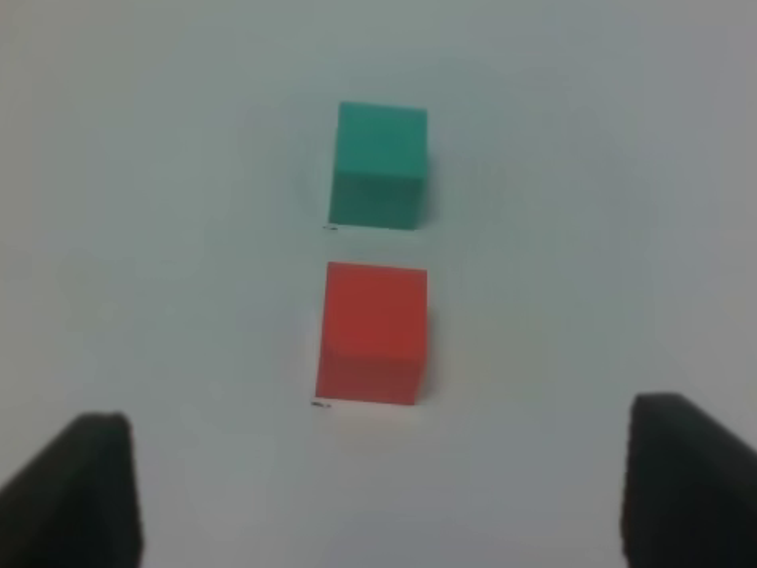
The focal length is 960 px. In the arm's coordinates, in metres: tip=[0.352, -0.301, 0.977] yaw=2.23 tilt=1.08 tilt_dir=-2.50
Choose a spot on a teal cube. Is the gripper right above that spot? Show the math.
Teal cube: at (378, 189)
Going straight down, the gripper lands: below the image
Error right in the image ~ 0.025 m
Error up in the image ~ 0.221 m
Image right, in the arm's axes = (cos(yaw), sin(yaw)) = (cos(2.23), sin(2.23)) = (-0.612, 0.790)
Image up, in the arm's axes = (-sin(yaw), cos(yaw)) = (-0.790, -0.612)
Move = error right * image right + error up * image up = 0.025 * (-0.612, 0.790) + 0.221 * (-0.790, -0.612) = (-0.190, -0.116) m
Goal = tip + move = (0.352, -0.301) + (-0.190, -0.116) = (0.162, -0.417) m
Distance to move = sqrt((-0.190)**2 + (-0.116)**2) = 0.223 m
Lined up (within 0.02 m)? 0.223 >= 0.02, so no
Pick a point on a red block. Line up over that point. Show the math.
Red block: at (375, 303)
Going straight down, the gripper lands: below the image
Error right in the image ~ 0.020 m
Error up in the image ~ 0.155 m
Image right, in the arm's axes = (cos(yaw), sin(yaw)) = (cos(2.23), sin(2.23)) = (-0.612, 0.790)
Image up, in the arm's axes = (-sin(yaw), cos(yaw)) = (-0.790, -0.612)
Move = error right * image right + error up * image up = 0.020 * (-0.612, 0.790) + 0.155 * (-0.790, -0.612) = (-0.135, -0.079) m
Goal = tip + move = (0.352, -0.301) + (-0.135, -0.079) = (0.217, -0.380) m
Distance to move = sqrt((-0.135)**2 + (-0.079)**2) = 0.156 m
Lined up to begin with (within 0.02 m)? 0.156 >= 0.02, so no
